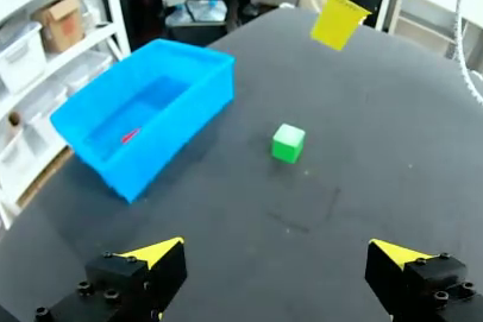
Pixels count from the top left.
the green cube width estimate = 3.4 cm
